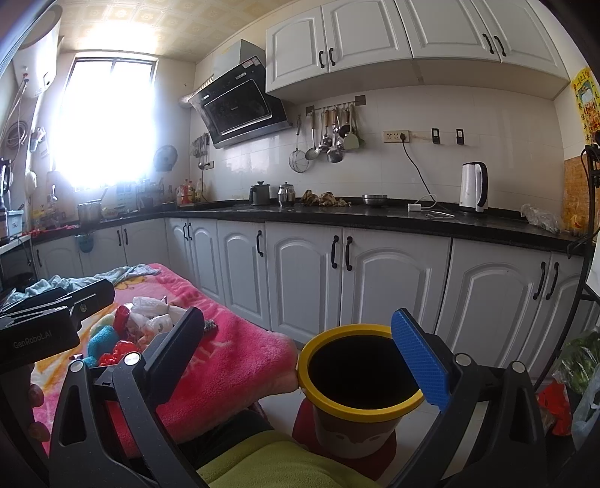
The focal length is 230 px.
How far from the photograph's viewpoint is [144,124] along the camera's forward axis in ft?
6.028

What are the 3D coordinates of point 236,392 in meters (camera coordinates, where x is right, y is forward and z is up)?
(-0.091, 0.279, -0.212)

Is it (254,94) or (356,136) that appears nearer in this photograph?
(356,136)

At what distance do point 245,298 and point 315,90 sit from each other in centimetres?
133.4

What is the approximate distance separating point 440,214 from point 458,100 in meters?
0.768

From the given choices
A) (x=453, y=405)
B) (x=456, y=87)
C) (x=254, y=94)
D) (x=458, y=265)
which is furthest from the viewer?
(x=254, y=94)

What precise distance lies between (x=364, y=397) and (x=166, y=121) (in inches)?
115.61

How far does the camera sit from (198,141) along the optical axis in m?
2.209

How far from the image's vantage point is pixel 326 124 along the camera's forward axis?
134.5cm

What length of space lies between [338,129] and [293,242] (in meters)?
0.809

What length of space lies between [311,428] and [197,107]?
232.4 cm

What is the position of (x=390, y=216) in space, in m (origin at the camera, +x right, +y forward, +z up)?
(0.303, 0.709, 0.100)

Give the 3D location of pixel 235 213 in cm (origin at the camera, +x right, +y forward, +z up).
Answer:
(-32.6, 115.5, 17.2)

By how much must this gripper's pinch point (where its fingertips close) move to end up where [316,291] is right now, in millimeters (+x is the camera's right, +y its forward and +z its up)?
(77, 835, -152)

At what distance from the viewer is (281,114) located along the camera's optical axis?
1.403m

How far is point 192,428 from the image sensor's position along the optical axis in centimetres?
21.1

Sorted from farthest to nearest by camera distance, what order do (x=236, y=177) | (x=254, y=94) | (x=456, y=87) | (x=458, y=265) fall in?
(x=236, y=177)
(x=254, y=94)
(x=456, y=87)
(x=458, y=265)

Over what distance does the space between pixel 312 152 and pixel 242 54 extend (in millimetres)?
1007

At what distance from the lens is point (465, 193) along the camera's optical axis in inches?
33.07

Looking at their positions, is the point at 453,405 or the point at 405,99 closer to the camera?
the point at 453,405

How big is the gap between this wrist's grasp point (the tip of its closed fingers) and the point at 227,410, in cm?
26.0

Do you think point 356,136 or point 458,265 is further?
point 356,136

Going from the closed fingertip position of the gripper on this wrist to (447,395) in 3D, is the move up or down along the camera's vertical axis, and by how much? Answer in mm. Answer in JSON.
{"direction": "down", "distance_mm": 17}

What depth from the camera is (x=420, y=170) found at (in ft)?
3.560

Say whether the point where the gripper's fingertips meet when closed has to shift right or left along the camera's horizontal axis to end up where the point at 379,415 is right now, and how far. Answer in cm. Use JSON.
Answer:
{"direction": "right", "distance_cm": 12.1}

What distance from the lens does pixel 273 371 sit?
0.336m

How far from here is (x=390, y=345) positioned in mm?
473
